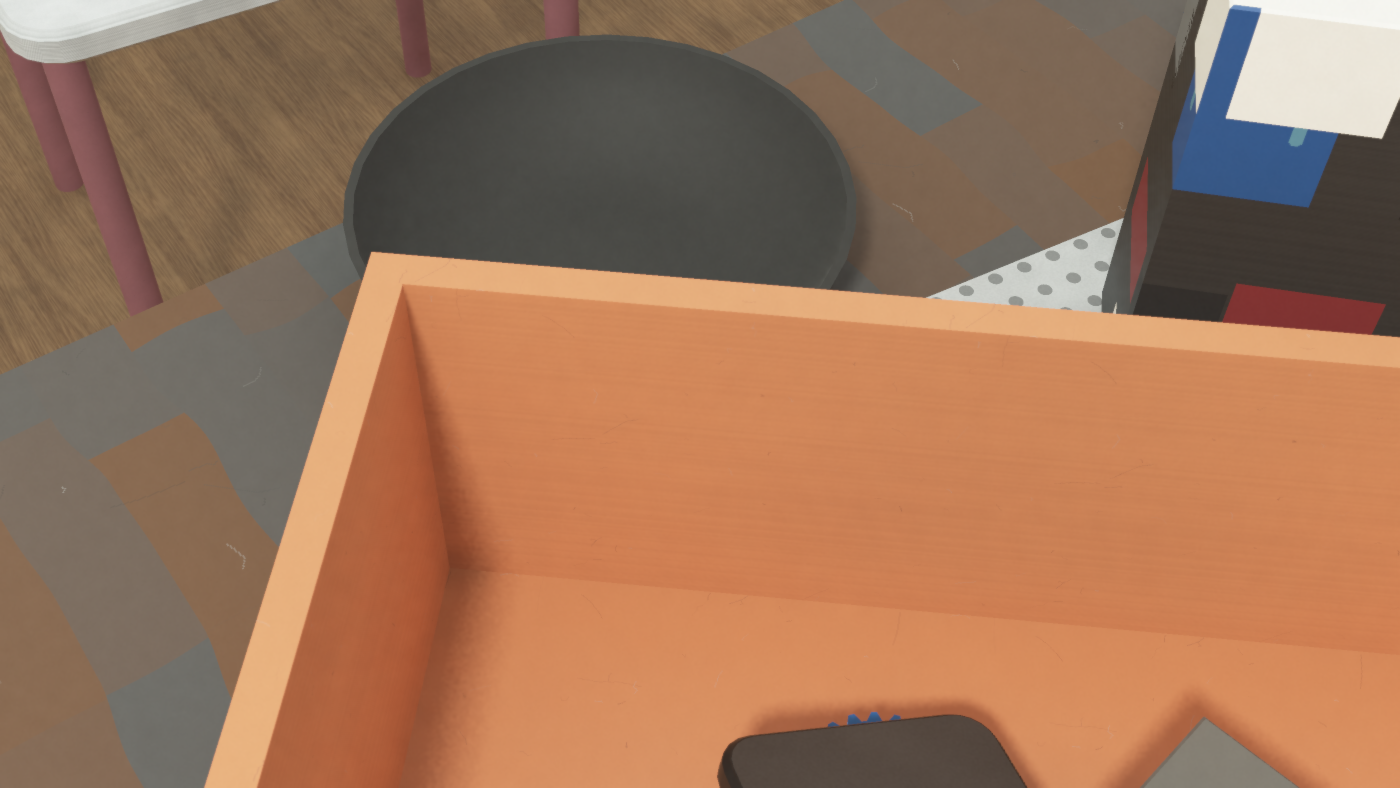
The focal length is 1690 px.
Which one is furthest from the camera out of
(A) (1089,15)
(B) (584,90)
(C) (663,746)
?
(A) (1089,15)

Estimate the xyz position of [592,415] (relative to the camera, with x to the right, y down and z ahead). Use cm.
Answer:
(-2.7, 0.5, 42.5)

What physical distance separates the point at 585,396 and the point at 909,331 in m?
0.083

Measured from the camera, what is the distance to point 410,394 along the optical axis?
413mm

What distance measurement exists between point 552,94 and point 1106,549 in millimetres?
256

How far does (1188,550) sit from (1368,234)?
0.317ft

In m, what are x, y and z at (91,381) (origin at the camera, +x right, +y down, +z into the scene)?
(-0.191, -0.004, 0.531)

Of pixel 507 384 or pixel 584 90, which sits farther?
pixel 584 90

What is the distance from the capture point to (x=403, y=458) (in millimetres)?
411

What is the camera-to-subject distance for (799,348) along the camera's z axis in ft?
1.307

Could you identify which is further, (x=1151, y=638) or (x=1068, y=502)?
(x=1151, y=638)

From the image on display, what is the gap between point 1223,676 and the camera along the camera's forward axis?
1.529 ft

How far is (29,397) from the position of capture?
52.6 centimetres

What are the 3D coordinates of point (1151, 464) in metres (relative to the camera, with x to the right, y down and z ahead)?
(0.112, 0.017, 0.419)

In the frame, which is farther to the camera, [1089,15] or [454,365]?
[1089,15]

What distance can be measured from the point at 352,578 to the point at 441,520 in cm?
9.6

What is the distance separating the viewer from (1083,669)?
46.7cm

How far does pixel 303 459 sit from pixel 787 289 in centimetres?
18.8

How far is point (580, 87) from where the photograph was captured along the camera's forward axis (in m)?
0.588

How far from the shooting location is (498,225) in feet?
1.877

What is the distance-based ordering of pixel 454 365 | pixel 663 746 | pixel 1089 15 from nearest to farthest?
pixel 454 365 < pixel 663 746 < pixel 1089 15

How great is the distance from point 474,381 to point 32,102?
1.354 meters

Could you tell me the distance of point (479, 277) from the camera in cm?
39.6
